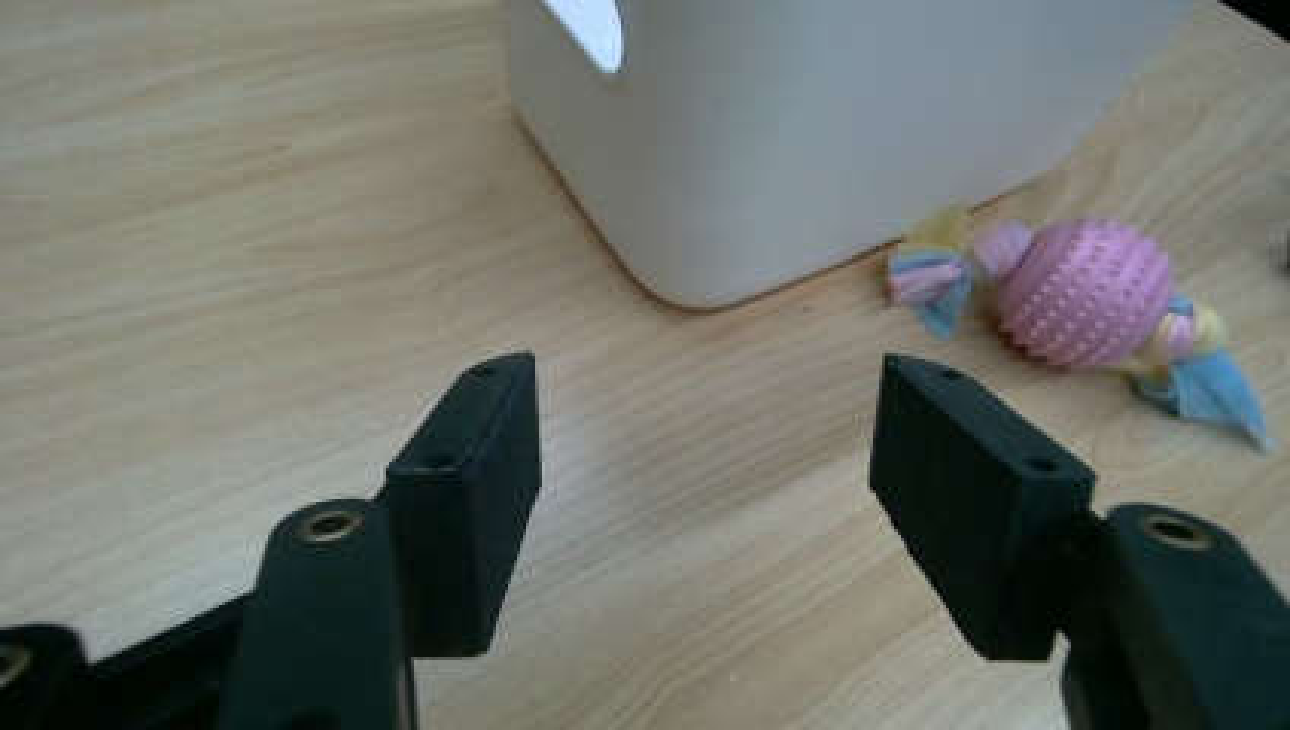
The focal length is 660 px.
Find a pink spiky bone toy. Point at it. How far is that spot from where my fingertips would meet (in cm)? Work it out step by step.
Where the fingertips would meet: pixel (705, 403), depth ≈ 11.2 cm
Pink spiky bone toy: pixel (1093, 311), depth ≈ 23.4 cm
Forward = object depth - fingertip depth = 23.4 - 11.2 = 12.2 cm
Right of the fingertips ≈ 15.1 cm
Down from the fingertips ≈ -2.5 cm
Total distance = sqrt(forward^2 + right^2 + down^2) = sqrt(12.2^2 + 15.1^2 + (-2.5)^2) = 19.6 cm
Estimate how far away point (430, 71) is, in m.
0.329
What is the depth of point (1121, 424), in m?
0.260
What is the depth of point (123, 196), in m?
0.262
